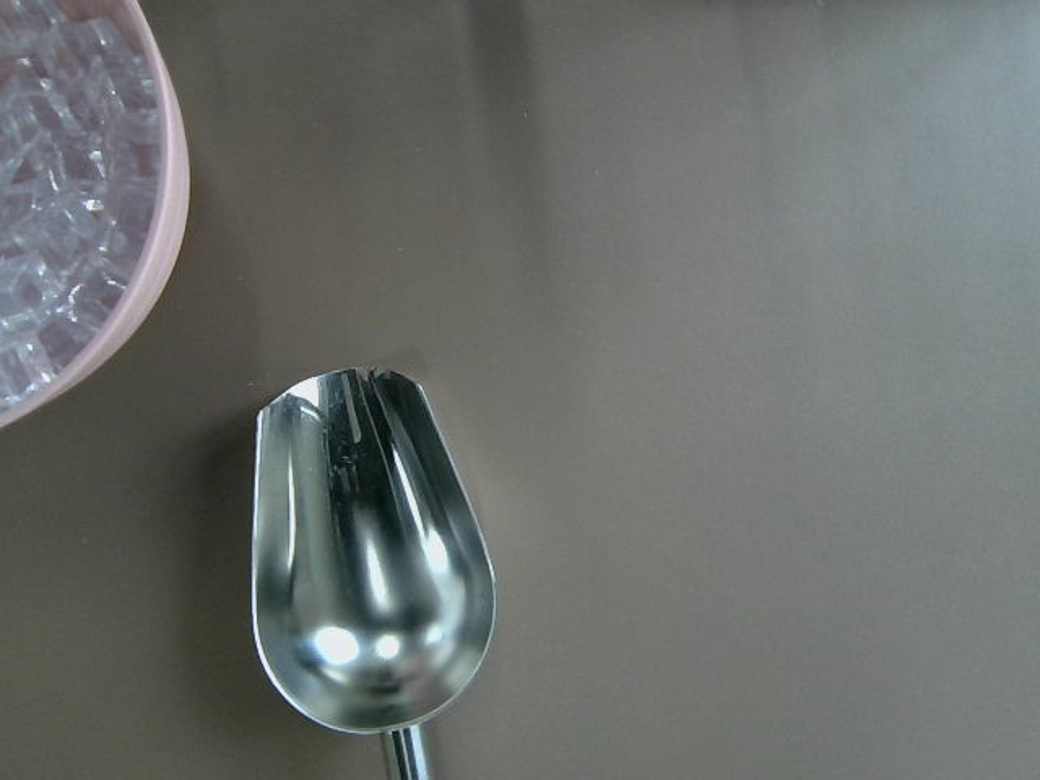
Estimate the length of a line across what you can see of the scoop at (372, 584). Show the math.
Actual size ≈ 14.8 cm
Edge pixels: (372, 369), (372, 733)
Apparent size = 733 − 369 = 364 px
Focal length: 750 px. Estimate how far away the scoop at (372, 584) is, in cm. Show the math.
Distance = focal length × actual size / apparent size = 750 × 14.8 / 364 = 30.5 cm
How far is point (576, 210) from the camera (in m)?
0.35
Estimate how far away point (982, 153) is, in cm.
36.4
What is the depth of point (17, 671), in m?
0.33
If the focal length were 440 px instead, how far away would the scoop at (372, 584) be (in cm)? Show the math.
Distance = focal length × actual size / apparent size = 440 × 14.8 / 364 = 17.9 cm
